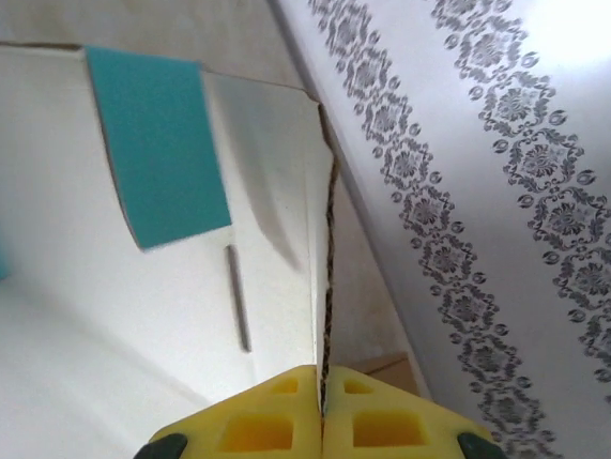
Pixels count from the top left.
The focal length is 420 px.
1. Camera-to-spot at <565, 196> range? Round it. Tell me briefly.
0.38 m from the camera.
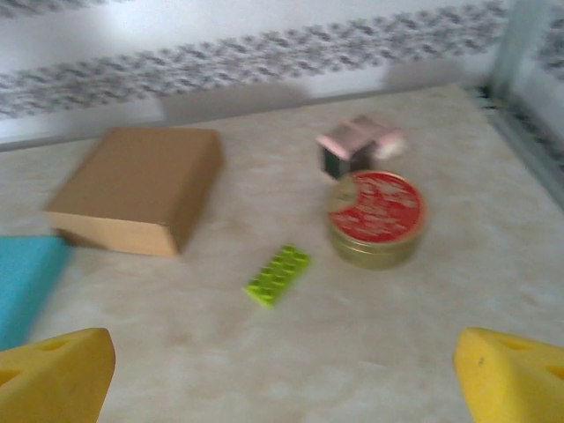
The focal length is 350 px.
2. Camera-to-spot at <500, 48> range? Round it. Tell me briefly.
0.50 m from the camera.
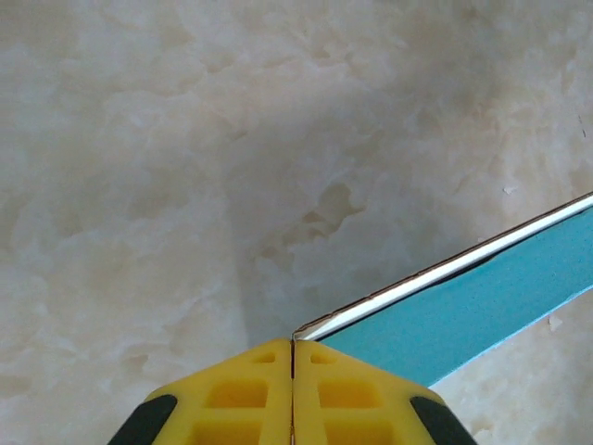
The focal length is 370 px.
3. Camera-to-spot at <270, 82> range? Round it. Tell me briefly.
0.24 m from the camera.
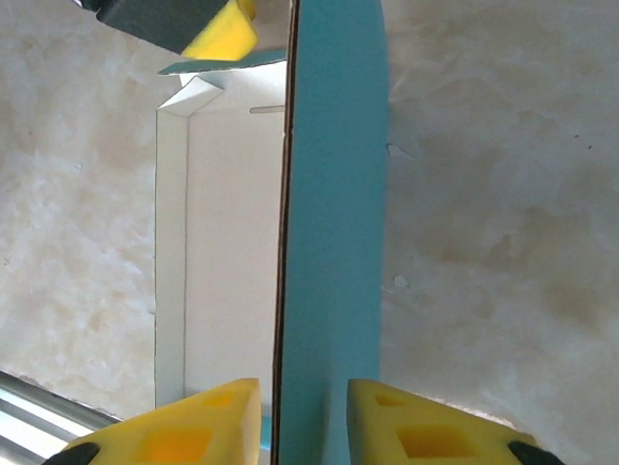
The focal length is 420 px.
4. Camera-to-spot at <57, 127> range? Round it. Tell me briefly.
0.31 m from the camera.
